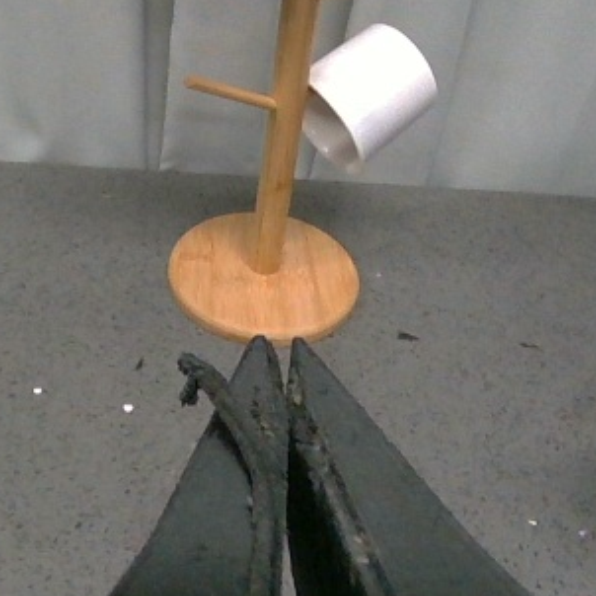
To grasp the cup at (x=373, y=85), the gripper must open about 6.3 centimeters.
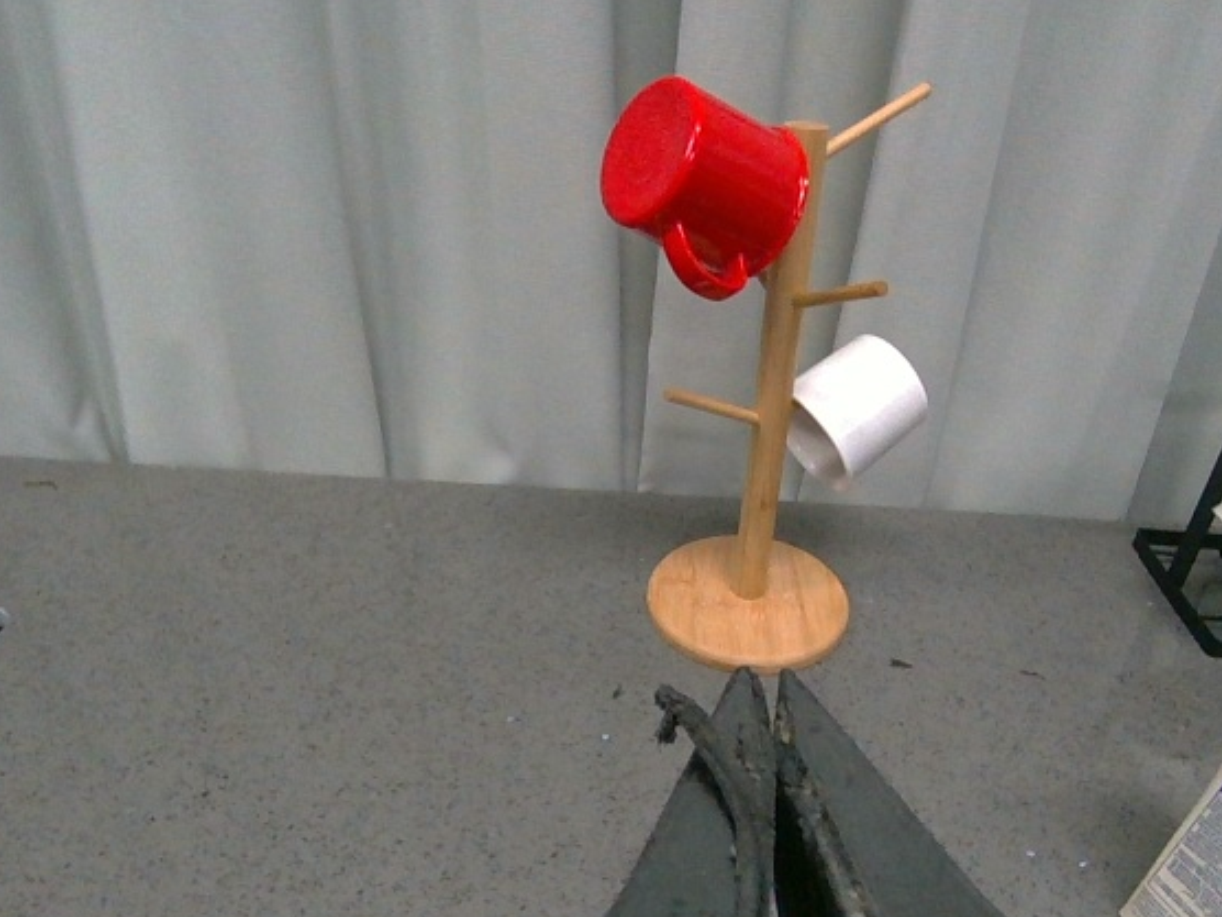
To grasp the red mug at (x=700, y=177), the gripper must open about 9.2 centimeters.
